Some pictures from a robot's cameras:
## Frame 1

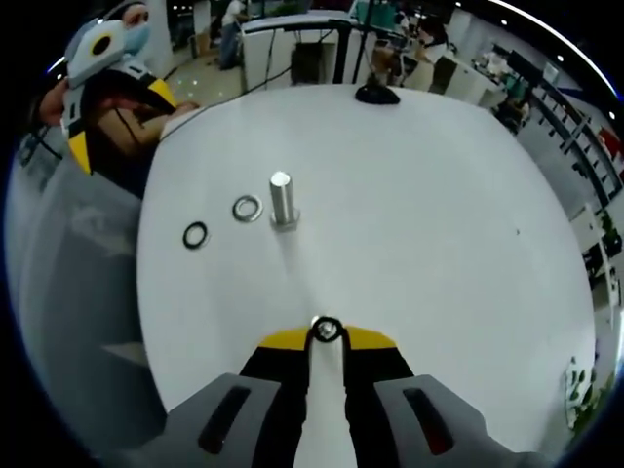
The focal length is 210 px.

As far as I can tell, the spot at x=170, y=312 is 16.8 centimetres from the camera.
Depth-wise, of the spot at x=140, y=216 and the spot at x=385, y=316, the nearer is the spot at x=385, y=316.
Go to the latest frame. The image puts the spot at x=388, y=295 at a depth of 19.5 centimetres.
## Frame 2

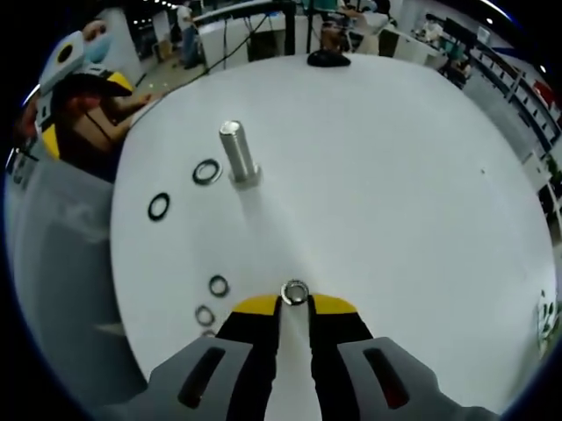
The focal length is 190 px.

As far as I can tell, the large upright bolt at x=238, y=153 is 14.3 centimetres from the camera.
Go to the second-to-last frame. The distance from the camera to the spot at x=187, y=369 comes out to 14.4 centimetres.
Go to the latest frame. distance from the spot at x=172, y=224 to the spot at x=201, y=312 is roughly 9.3 centimetres
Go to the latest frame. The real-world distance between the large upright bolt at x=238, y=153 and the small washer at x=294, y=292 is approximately 11.8 centimetres.
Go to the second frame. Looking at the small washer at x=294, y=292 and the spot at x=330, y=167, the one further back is the spot at x=330, y=167.
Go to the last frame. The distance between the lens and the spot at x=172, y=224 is 16.6 centimetres.
